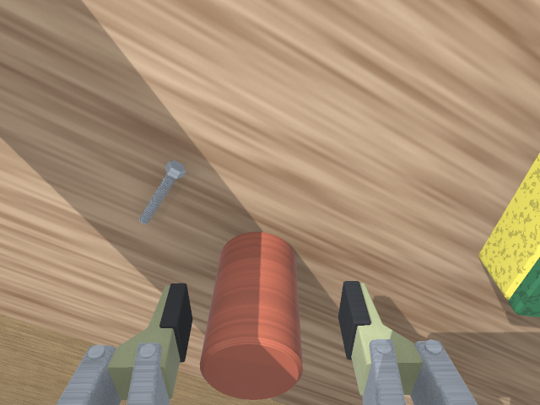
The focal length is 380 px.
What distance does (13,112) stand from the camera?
0.424 ft

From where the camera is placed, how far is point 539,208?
0.13 metres

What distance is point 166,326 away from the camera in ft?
0.40

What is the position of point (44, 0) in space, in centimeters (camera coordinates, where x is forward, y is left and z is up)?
(11.0, 6.6, 5.9)

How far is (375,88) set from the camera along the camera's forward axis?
0.12m

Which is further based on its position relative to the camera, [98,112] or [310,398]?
[310,398]

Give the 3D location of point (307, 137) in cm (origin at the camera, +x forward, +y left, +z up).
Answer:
(13.3, -1.3, 2.3)

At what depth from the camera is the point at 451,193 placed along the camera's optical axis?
144mm

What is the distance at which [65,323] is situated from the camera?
0.19 m

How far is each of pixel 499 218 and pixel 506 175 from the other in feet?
0.06

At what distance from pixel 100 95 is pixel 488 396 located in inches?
9.97

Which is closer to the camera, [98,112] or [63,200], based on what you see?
[98,112]

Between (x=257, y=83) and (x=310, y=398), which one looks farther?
(x=310, y=398)

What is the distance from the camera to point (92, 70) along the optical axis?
0.12 m

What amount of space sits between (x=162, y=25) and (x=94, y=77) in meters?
0.03

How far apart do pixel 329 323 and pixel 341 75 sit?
120 mm

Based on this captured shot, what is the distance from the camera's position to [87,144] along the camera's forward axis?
135 mm
